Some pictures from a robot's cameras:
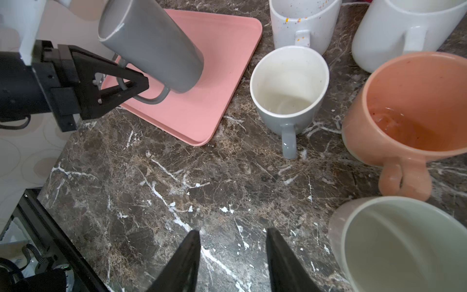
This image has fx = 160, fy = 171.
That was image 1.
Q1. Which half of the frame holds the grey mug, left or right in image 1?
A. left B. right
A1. A

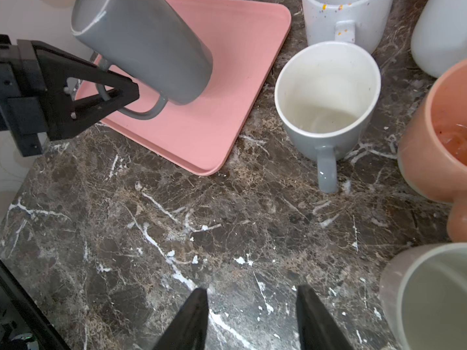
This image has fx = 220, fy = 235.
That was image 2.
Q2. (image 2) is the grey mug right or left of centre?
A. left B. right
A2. A

